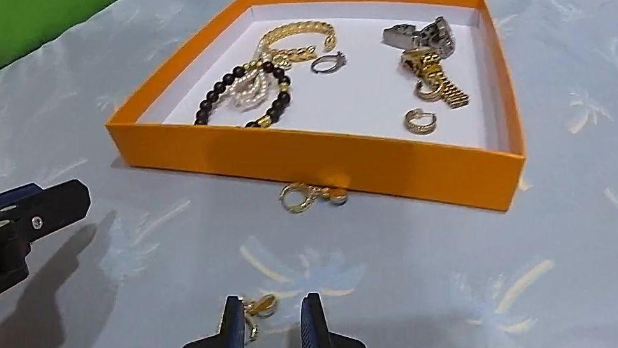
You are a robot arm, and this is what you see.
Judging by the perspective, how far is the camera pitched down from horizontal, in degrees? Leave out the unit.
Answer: 43
